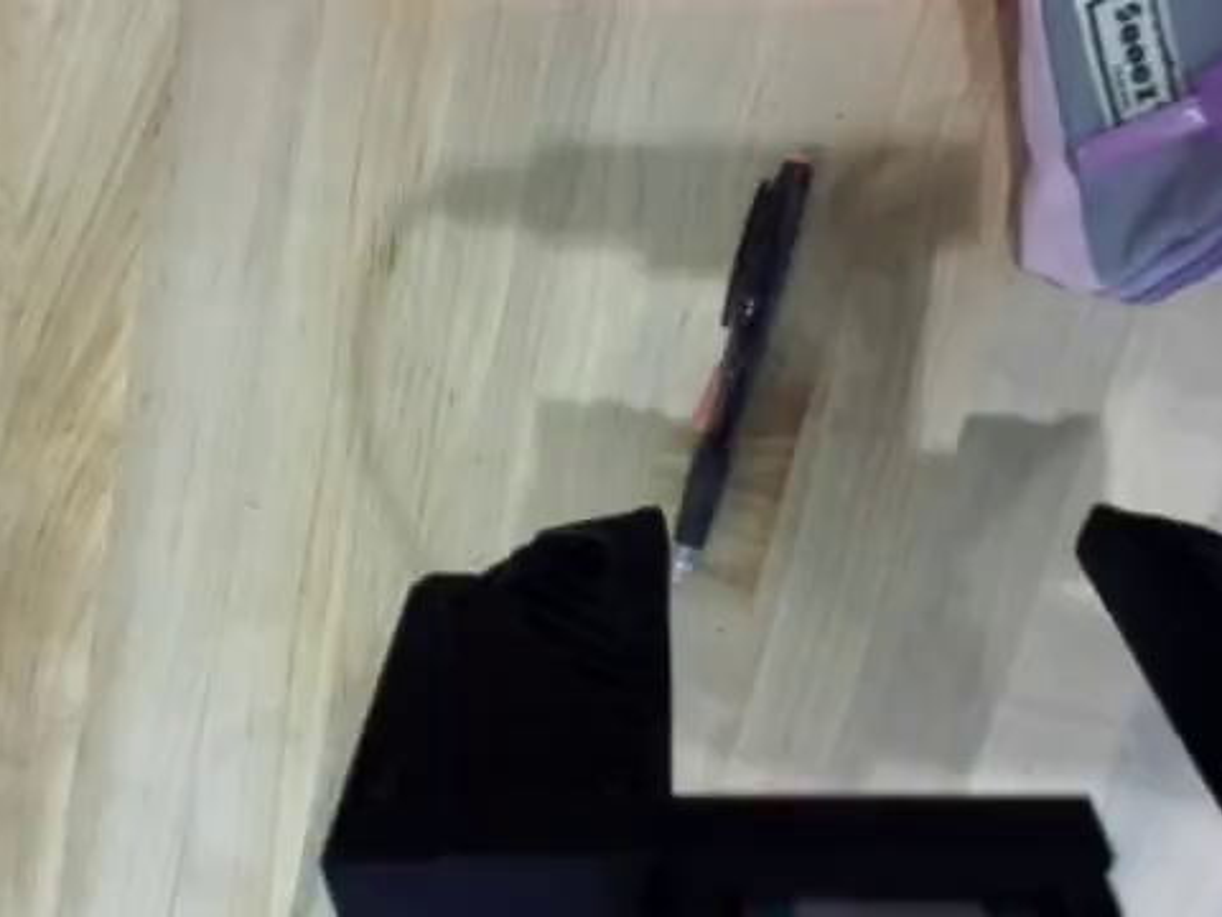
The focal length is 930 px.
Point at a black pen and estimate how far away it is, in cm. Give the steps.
Position in the image: (734, 345)
Edges: (680, 565), (790, 160)
Span in the image = √((790 − 680)² + (565 − 160)²) = 420 px
True span ≈ 13.6 cm
Depth = focal length × true span ÷ span in the image = 930 × 13.6 ÷ 420 = 30.1 cm
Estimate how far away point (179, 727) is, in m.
0.345
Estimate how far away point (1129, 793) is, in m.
0.324
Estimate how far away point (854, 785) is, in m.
0.331
